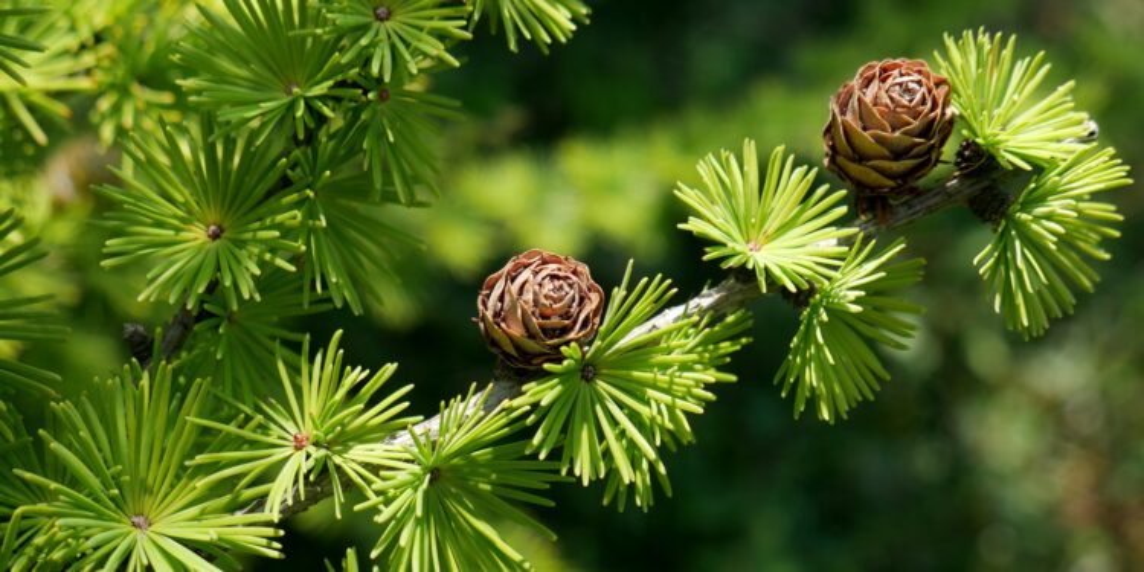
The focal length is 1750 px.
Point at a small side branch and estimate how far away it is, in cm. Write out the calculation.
Location: (716, 301)
Endpoints: (246, 508), (1021, 173)
Span in the image = sqrt((1021 - 246)^2 + (508 - 173)^2) = 844 px
Real span: about 15.6 cm
Distance from the camera = focal length * real span / span in the image = 1750 * 15.6 / 844 = 32.3 cm
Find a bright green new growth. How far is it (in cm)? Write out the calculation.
Location: (629, 389)
Endpoints: (562, 469), (739, 313)
Span in the image = sqrt((739 - 562)^2 + (469 - 313)^2) = 236 px
Real span: about 4.2 cm
Distance from the camera = focal length * real span / span in the image = 1750 * 4.2 / 236 = 31.1 cm
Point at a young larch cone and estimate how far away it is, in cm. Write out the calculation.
Location: (888, 127)
Endpoints: (851, 185), (925, 63)
Span in the image = sqrt((925 - 851)^2 + (185 - 63)^2) = 143 px
Real span: about 2.6 cm
Distance from the camera = focal length * real span / span in the image = 1750 * 2.6 / 143 = 31.8 cm
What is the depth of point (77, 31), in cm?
38.3
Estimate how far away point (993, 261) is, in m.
0.33
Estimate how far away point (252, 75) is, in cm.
32.5
